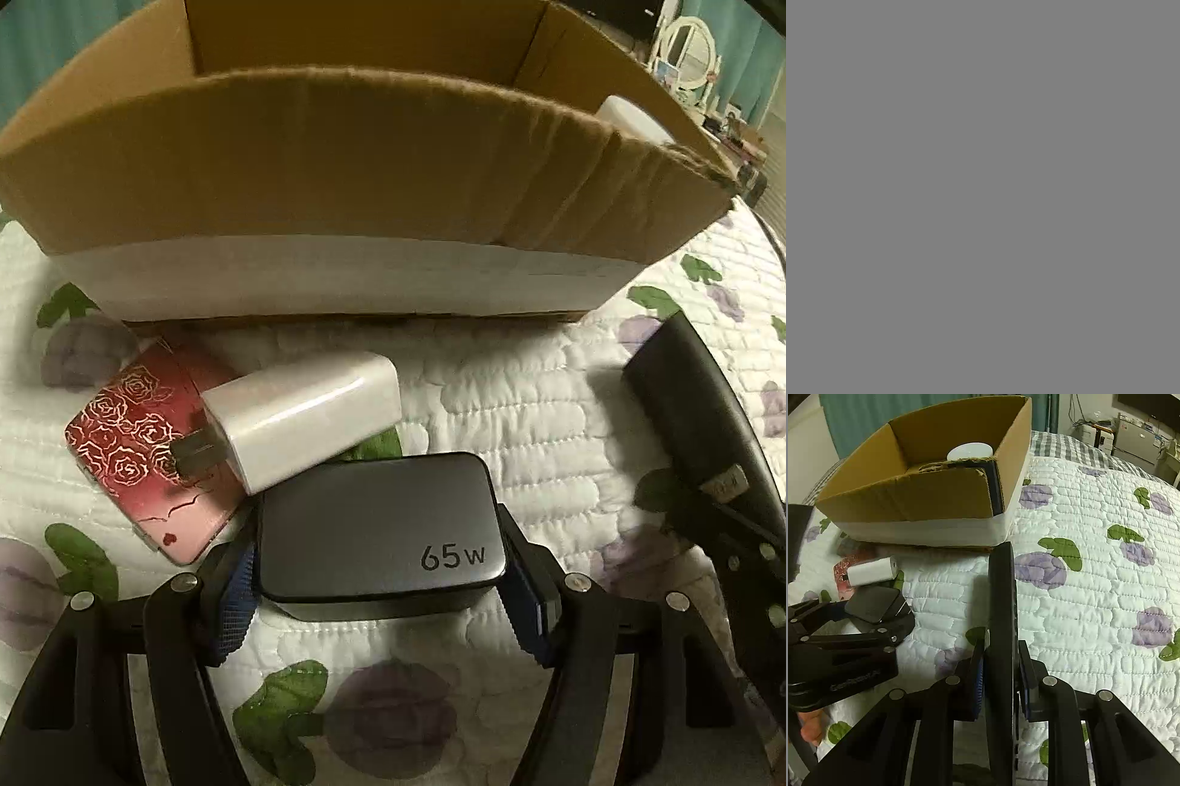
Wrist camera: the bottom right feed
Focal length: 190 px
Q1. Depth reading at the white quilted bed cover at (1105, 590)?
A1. about 13.4 cm

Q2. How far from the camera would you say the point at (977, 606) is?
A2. about 15.0 cm

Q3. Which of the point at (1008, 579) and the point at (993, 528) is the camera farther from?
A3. the point at (993, 528)

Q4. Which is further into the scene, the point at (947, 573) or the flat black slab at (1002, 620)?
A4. the point at (947, 573)

